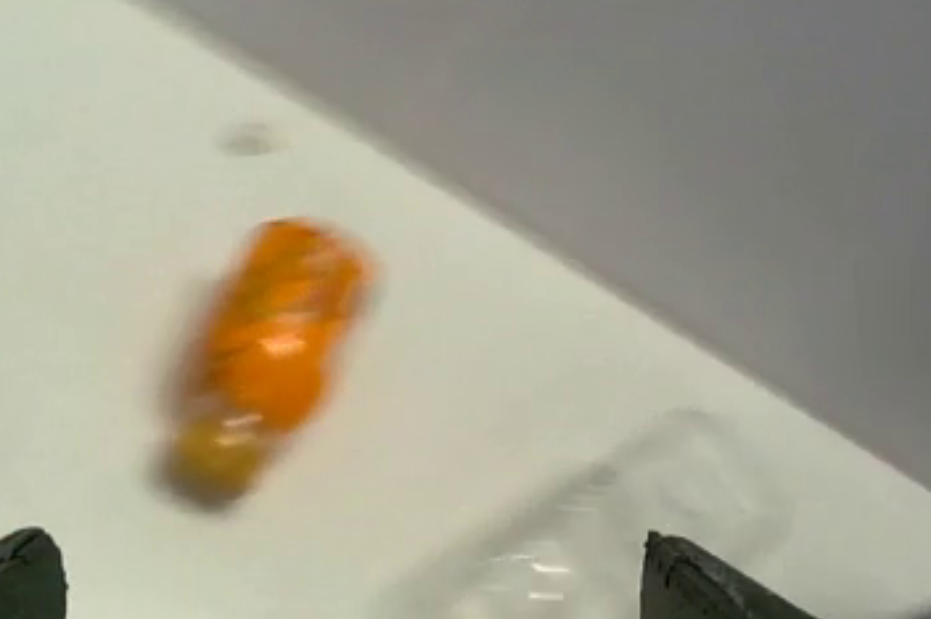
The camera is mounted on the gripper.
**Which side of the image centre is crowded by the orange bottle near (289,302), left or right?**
left

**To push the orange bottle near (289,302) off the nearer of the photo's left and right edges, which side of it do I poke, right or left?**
right

